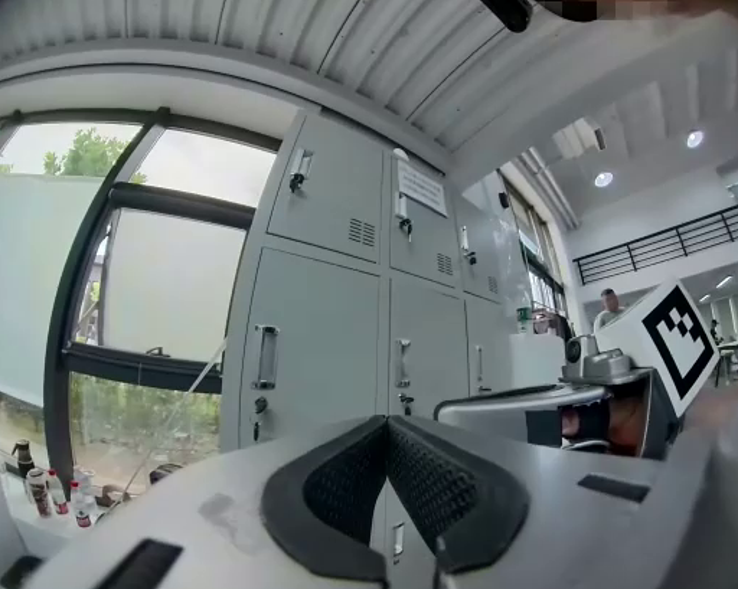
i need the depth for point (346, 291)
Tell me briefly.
About 455 millimetres from the camera.
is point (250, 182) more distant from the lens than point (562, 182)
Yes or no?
No
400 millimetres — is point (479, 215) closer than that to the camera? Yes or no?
No
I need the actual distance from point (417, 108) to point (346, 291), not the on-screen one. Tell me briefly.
Around 1692 millimetres, point to point.
